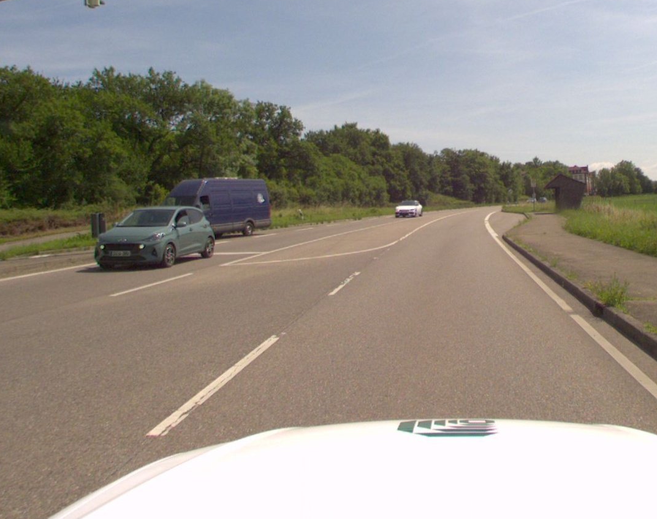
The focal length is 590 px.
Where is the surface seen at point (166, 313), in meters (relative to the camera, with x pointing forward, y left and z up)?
(9.12, 2.17, -0.71)

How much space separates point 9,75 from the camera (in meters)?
40.6

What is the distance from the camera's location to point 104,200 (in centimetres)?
4159

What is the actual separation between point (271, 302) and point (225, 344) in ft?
8.87

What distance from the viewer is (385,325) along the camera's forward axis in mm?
7296

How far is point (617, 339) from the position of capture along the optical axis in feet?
19.5

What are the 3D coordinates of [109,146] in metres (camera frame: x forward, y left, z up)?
(42.64, 14.12, 7.62)

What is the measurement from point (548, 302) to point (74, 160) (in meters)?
41.4

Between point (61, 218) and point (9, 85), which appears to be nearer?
point (61, 218)

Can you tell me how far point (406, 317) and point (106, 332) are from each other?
3.58 m

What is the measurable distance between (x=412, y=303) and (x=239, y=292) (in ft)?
10.9

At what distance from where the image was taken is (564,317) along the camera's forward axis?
714 cm

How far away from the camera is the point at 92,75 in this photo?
2023 inches

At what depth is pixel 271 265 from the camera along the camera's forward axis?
15.0 metres

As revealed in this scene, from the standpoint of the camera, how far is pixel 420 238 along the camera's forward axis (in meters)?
23.5

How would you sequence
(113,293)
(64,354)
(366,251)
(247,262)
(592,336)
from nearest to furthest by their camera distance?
(592,336), (64,354), (113,293), (247,262), (366,251)

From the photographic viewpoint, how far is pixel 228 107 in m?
51.6

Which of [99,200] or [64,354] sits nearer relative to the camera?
[64,354]

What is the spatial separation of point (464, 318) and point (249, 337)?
257 cm

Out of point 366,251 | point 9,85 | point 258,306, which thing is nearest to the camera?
point 258,306

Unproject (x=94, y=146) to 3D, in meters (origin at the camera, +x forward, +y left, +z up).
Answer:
(42.95, 15.12, 7.68)

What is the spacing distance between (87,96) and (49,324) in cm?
4298

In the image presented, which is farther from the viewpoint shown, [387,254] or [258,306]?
[387,254]
